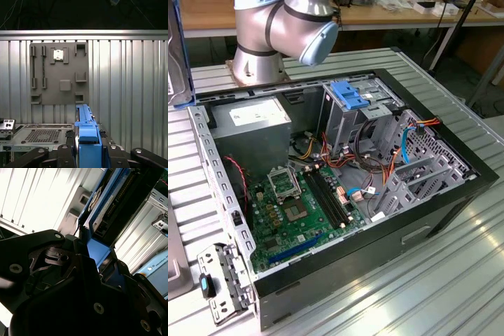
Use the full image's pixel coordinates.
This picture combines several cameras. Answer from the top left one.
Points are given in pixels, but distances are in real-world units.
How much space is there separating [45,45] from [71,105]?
0.23 metres

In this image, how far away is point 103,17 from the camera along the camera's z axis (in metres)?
1.31

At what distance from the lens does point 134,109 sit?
50.9 centimetres

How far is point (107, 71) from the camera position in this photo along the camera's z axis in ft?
1.64

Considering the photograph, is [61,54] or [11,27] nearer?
[61,54]

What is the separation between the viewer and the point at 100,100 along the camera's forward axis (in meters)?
0.50

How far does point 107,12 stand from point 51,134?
4.187 feet

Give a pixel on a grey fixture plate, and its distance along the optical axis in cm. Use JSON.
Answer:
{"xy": [59, 73], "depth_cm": 48.2}

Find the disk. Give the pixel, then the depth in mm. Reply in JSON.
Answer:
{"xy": [88, 140], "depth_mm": 124}

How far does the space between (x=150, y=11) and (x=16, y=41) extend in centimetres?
134.9

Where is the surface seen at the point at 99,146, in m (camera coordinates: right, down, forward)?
(0.014, 0.056, 0.122)

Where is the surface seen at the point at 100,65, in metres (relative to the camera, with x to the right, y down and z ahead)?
(0.060, -0.065, 0.499)

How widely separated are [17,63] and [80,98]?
0.26 metres

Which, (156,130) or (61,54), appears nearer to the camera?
(61,54)

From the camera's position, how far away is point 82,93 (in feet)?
1.49

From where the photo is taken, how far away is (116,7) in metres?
1.32

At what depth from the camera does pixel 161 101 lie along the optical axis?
1.687 feet

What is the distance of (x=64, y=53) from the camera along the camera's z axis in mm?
474

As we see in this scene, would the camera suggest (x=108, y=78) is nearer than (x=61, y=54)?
No
